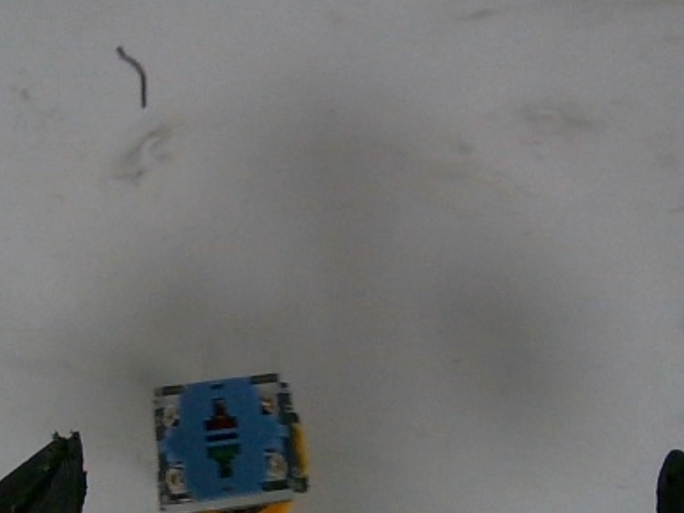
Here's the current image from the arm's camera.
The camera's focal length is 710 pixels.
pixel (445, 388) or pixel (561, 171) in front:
pixel (445, 388)
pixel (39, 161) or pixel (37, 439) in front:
pixel (37, 439)
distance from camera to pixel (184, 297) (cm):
26.5
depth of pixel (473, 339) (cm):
26.6
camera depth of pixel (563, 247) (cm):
28.5
